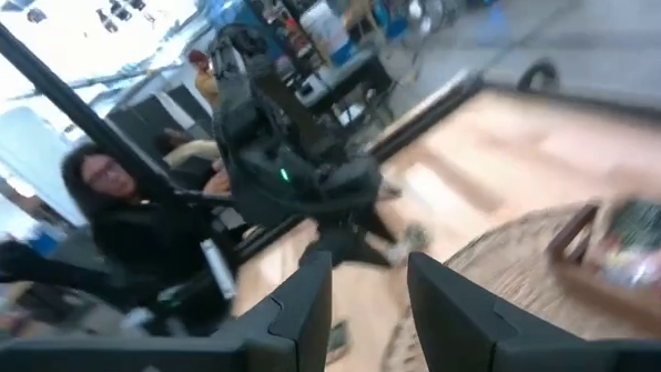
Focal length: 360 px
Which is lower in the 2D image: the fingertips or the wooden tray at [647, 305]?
the wooden tray at [647, 305]
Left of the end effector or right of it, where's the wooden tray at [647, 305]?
right
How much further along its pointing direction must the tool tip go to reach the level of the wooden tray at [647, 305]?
around 4.9 inches
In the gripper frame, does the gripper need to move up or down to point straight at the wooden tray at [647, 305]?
down
